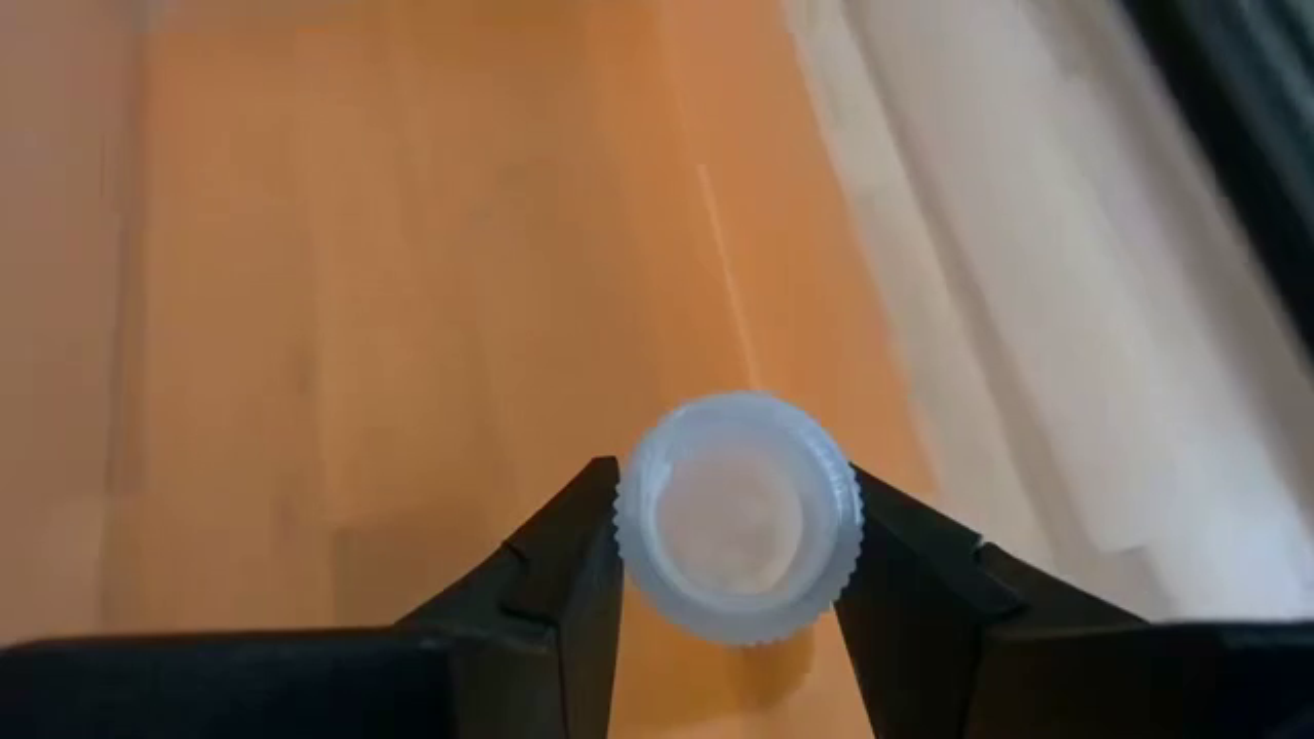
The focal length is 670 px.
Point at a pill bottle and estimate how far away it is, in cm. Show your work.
Position in the image: (738, 520)
Edges: (655, 427), (824, 609)
Size in the image = √((824 − 655)² + (609 − 427)²) = 248 px
Actual size ≈ 3.1 cm
Distance from the camera = focal length × actual size ÷ size in the image = 670 × 3.1 ÷ 248 = 8.4 cm
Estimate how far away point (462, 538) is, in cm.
16.8
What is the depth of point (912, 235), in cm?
20.4
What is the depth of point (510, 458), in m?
0.17
